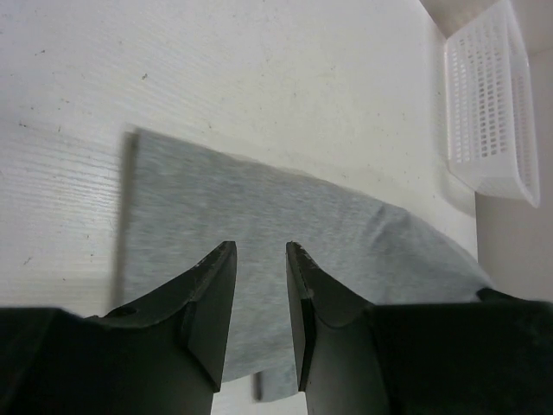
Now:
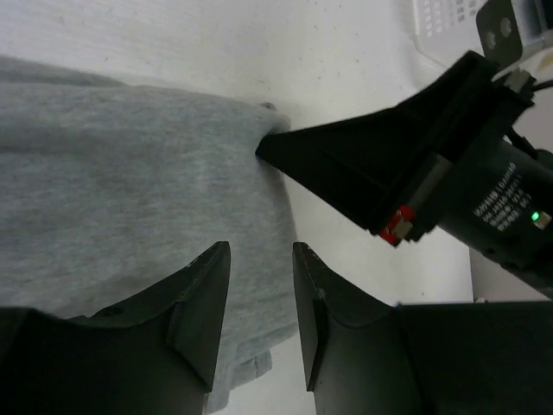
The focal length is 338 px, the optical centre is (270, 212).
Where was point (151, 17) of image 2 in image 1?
[293, 128]
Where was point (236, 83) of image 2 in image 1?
[330, 174]
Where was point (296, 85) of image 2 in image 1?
[364, 182]
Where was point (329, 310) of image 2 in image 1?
on the gripper
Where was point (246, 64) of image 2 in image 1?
[337, 163]
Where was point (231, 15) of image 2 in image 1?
[333, 132]
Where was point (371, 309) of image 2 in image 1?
on the gripper
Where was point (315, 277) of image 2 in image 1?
on the gripper
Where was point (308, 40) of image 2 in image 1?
[375, 153]
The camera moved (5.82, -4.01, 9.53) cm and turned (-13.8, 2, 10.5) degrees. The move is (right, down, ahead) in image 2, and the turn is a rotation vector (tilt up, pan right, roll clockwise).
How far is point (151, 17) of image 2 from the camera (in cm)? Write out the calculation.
Same point in image 1: (293, 128)
Lens distortion: small
With the camera's turn undone = (293, 128) rotated by (13.8, -2, -10.5) degrees = (258, 33)
Parallax in x = 258 - 151 = 107 px
Pixels from centre = 258 - 270 = -12 px
Depth = (focal length * move right - pixels from centre * move ahead) / parallax = (338 * 5.82 - (-12) * 9.53) / 107 = (1967.16 - (-114.36)) / 107 = 2081.52 / 107 = 19.5 cm
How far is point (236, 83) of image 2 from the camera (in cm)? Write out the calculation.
Same point in image 1: (330, 174)
Lens distortion: small
With the camera's turn undone = (330, 174) rotated by (13.8, -2, -10.5) degrees = (305, 78)
Parallax in x = 305 - 236 = 69 px
Pixels from centre = 305 - 270 = 35 px
Depth = (focal length * move right - pixels from centre * move ahead) / parallax = (338 * 5.82 - 35 * 9.53) / 69 = (1967.16 - 333.55) / 69 = 1633.61 / 69 = 23.7 cm
